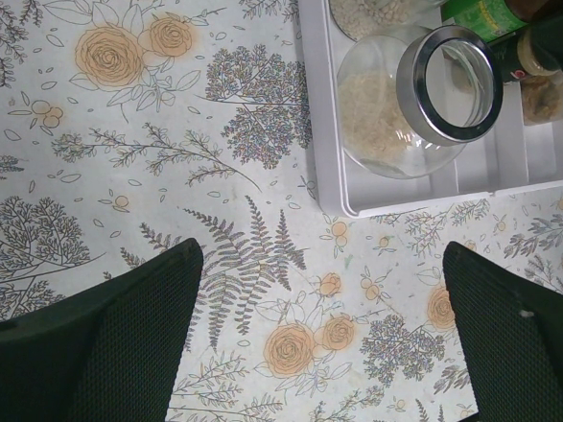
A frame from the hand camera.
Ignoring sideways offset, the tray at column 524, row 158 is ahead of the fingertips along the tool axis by 177 millimeters.
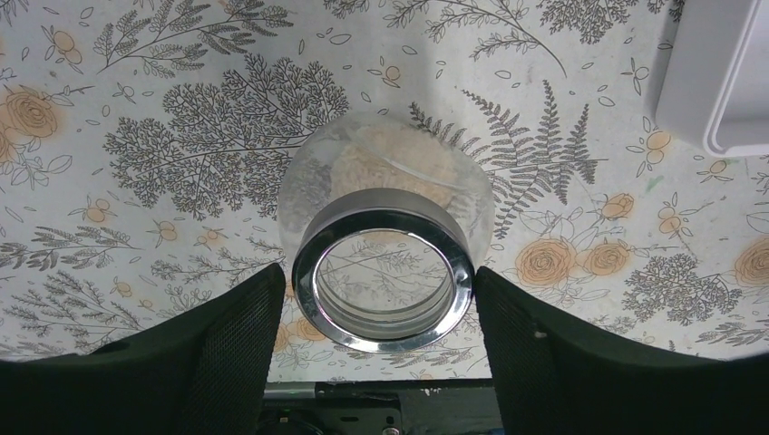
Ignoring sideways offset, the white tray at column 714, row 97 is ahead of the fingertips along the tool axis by 71 millimeters.
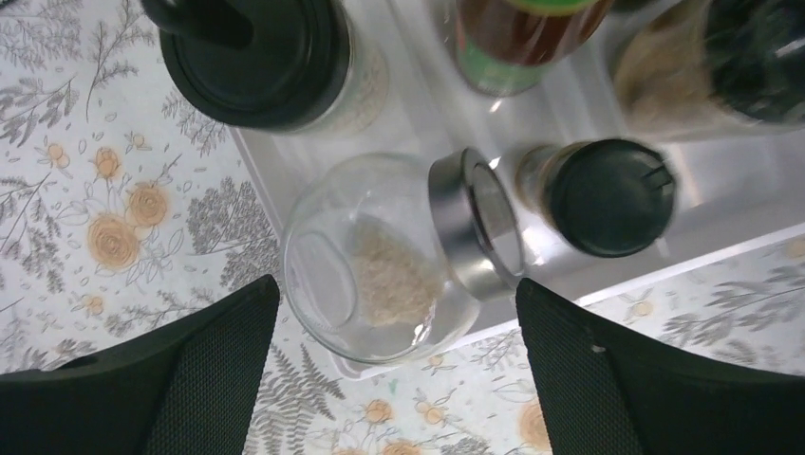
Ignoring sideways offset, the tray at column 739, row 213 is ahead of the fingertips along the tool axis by 73 millimeters.
